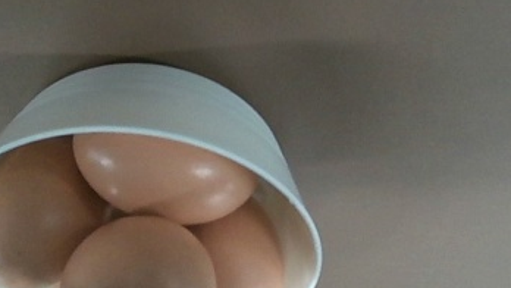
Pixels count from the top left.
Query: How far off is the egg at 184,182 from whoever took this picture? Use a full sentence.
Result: The distance from the camera to the egg at 184,182 is 15.9 centimetres.
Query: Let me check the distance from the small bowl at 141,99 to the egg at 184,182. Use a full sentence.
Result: A straight line from the small bowl at 141,99 to the egg at 184,182 would be 2.6 centimetres long.
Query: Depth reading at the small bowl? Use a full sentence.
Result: The small bowl has a depth from the camera of 15.8 centimetres.
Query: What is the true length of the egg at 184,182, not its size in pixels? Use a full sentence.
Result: The true length of the egg at 184,182, not its pixel size, is 5.2 centimetres.
